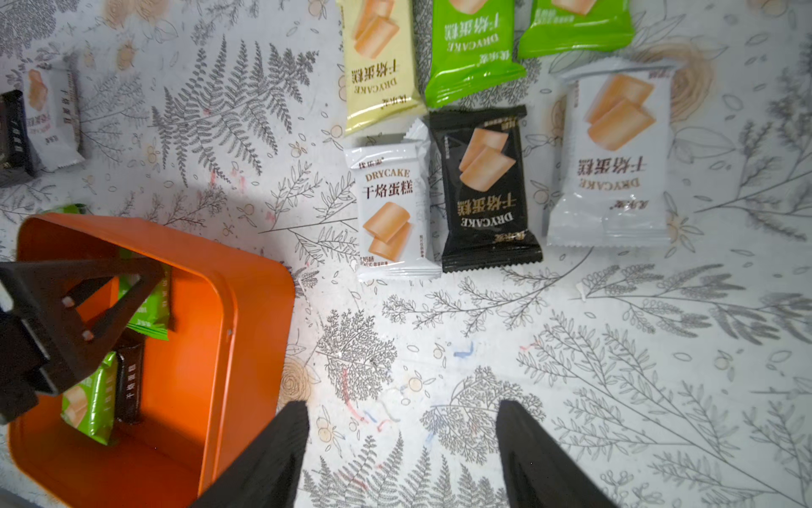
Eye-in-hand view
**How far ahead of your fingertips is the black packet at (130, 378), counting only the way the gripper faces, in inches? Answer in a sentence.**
The remaining forward travel before the fingers are even with the black packet at (130, 378) is 4.1 inches.

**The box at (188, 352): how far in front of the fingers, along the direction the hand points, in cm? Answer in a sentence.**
The approach depth from the fingertips to the box at (188, 352) is about 11.4 centimetres.

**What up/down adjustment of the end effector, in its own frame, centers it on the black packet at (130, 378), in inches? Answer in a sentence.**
The up/down move of the end effector in its own frame that lines it up with the black packet at (130, 378) is 4.1 inches down.

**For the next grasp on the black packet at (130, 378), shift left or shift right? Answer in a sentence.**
For alignment with the black packet at (130, 378), the direction of travel is left.

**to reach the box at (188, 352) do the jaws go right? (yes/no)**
No

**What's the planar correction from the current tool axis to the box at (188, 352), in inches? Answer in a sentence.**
In the gripper frame, pointing the fingers straight at the box at (188, 352) calls for a shift of 7.1 inches left and 3.4 inches down.

